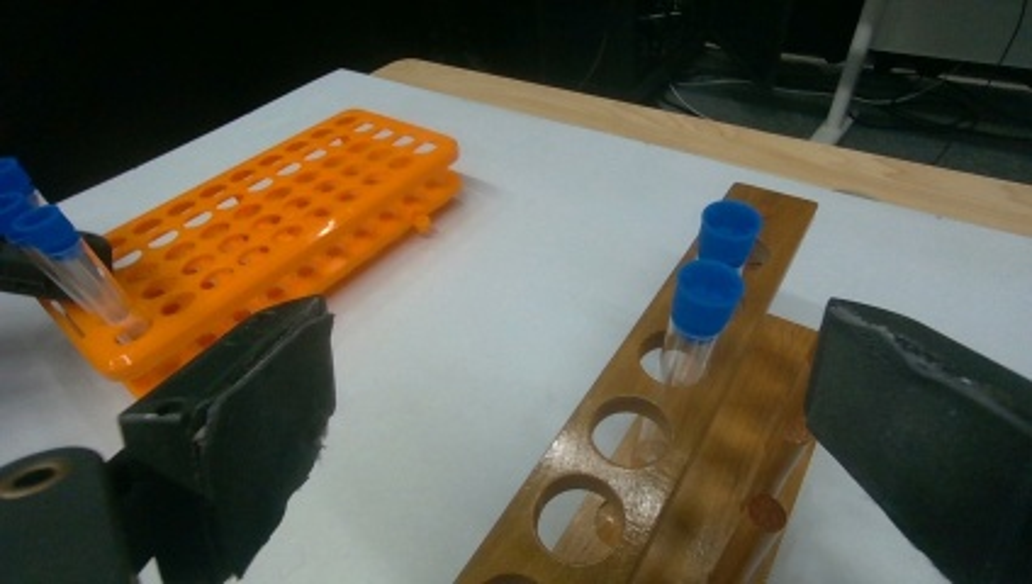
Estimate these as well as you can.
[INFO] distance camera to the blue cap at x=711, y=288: 13.7 centimetres
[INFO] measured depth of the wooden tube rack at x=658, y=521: 13.4 centimetres
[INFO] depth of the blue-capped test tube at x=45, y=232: 20.8 centimetres
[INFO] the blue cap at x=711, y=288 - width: 1.5 centimetres
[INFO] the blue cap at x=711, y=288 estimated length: 2.1 centimetres
